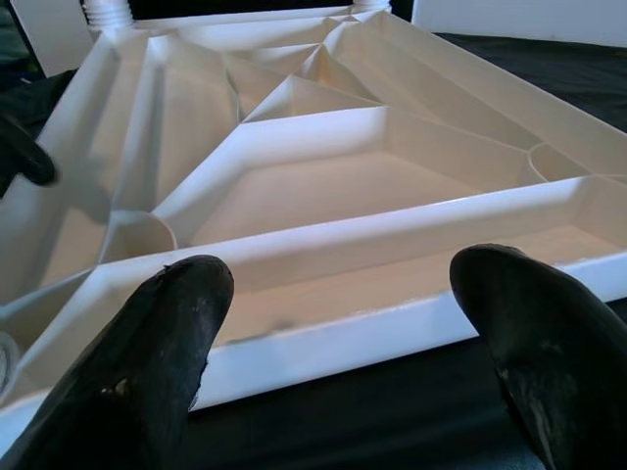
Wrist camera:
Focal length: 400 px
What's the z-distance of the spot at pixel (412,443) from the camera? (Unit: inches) Around 5.7 inches.
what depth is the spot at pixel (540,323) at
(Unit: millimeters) Around 70 millimeters.
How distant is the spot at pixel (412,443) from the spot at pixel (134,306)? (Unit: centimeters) Around 11.8 centimeters.
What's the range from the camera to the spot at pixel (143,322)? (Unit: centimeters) Around 6.8 centimeters.
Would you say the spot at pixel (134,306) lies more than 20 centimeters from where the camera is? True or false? False.
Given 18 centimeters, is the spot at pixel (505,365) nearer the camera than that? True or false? True.
